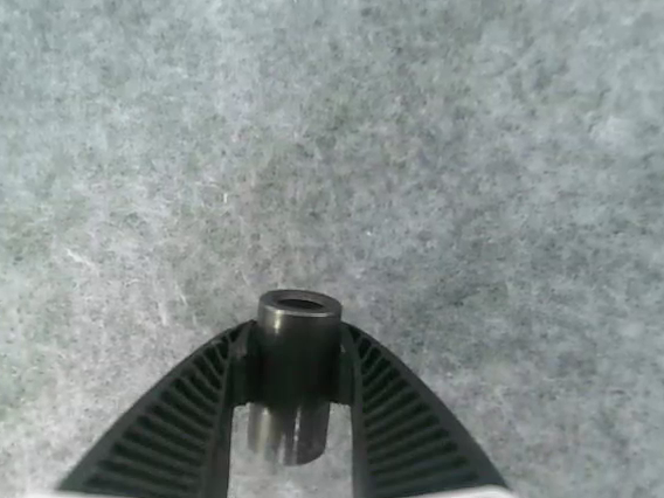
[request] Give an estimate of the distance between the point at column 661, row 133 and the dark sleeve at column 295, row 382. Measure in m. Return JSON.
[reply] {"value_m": 0.105}
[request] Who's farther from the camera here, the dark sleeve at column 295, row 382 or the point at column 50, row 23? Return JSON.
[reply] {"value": "point at column 50, row 23"}
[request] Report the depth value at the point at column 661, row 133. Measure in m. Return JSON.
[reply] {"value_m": 0.127}
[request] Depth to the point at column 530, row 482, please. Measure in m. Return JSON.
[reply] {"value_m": 0.132}
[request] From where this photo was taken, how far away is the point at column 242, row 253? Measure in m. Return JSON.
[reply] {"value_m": 0.145}
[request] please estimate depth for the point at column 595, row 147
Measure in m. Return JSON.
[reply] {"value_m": 0.130}
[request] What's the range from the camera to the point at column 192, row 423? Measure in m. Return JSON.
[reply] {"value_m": 0.094}
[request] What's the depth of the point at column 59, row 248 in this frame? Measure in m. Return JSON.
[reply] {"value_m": 0.156}
